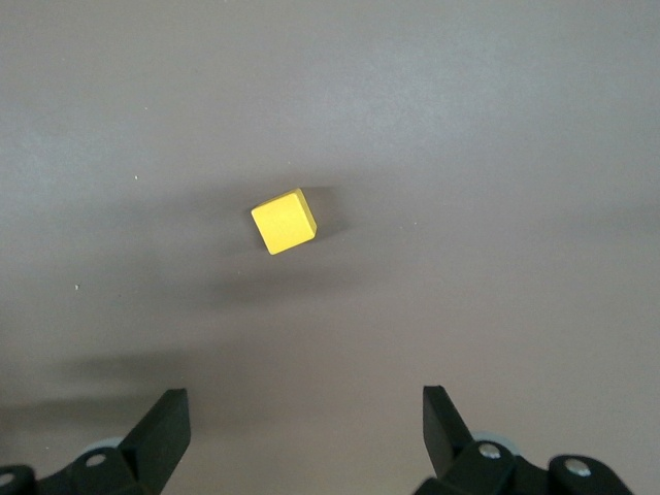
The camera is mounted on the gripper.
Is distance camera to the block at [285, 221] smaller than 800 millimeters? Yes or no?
yes
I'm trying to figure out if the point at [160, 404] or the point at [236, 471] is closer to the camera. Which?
I'd say the point at [160, 404].
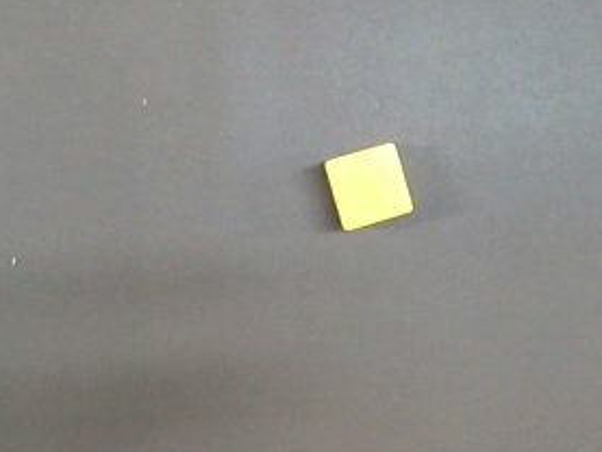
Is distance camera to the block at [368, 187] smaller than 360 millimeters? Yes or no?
no
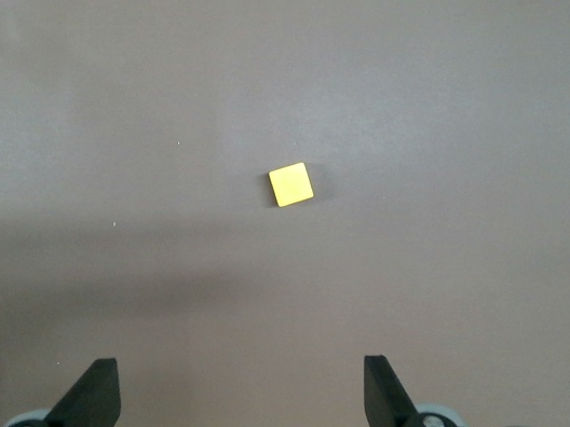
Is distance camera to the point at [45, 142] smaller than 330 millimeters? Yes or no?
no
